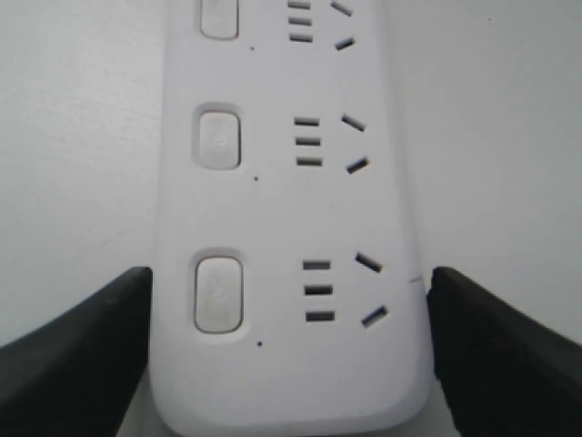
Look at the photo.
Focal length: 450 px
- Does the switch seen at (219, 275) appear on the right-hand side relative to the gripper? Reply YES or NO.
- NO
